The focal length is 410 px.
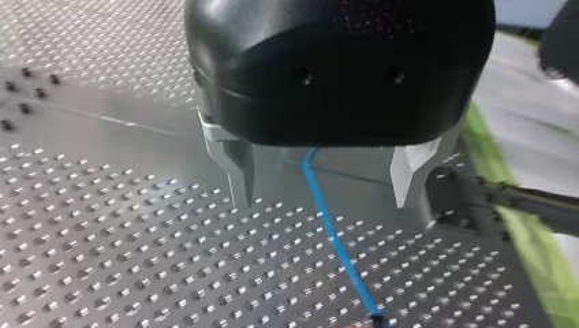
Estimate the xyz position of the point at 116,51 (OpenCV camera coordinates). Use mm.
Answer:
(-225, -159, 528)

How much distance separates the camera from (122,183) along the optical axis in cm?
36.6

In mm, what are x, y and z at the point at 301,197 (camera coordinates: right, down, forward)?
(7, 20, 408)

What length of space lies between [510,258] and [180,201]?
32.3 centimetres

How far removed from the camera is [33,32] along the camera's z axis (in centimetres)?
51.6

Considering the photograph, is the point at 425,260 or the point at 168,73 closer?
the point at 425,260

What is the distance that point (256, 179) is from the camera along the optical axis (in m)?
0.412

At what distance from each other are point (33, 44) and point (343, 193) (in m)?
0.407

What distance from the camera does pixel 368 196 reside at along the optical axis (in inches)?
17.08

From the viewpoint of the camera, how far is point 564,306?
1.252 feet

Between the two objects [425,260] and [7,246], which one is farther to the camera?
[425,260]

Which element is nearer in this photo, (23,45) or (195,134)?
(195,134)

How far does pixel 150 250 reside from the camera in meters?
0.323

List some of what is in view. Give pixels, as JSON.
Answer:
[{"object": "cable", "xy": [335, 237]}]

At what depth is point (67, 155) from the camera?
37.6 cm

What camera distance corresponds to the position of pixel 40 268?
291 mm

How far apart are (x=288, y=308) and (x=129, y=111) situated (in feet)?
0.900

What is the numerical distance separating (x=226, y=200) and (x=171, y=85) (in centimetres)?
19.8
